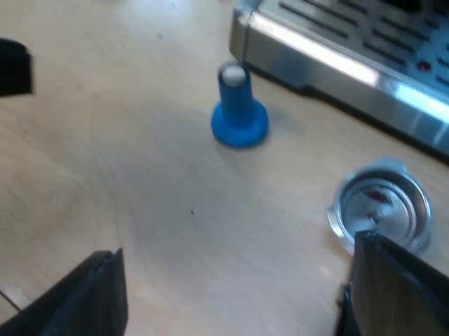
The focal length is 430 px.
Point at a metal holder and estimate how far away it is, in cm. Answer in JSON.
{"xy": [382, 206], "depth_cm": 29.5}
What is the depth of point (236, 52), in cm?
39.4
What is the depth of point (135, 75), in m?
0.420
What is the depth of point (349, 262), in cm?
32.8
